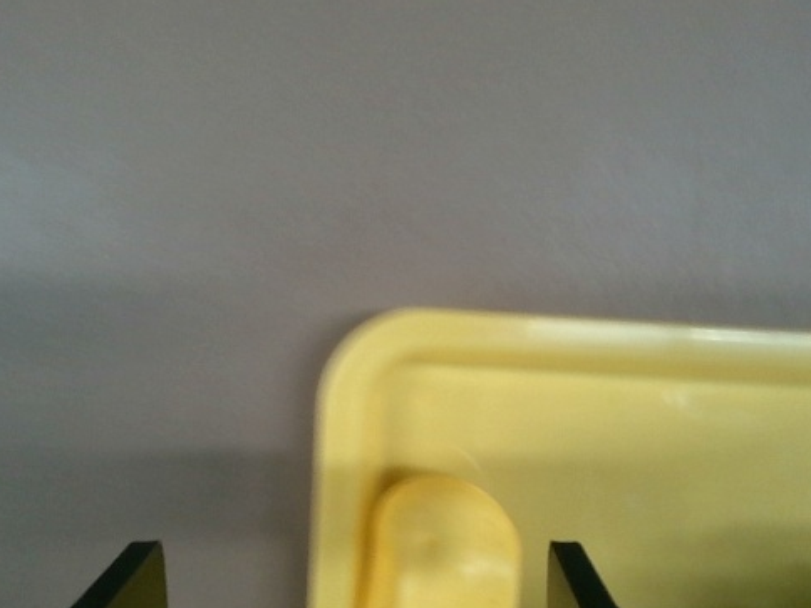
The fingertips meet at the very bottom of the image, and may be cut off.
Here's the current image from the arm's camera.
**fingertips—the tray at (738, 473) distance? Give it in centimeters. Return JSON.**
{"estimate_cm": 18.8}

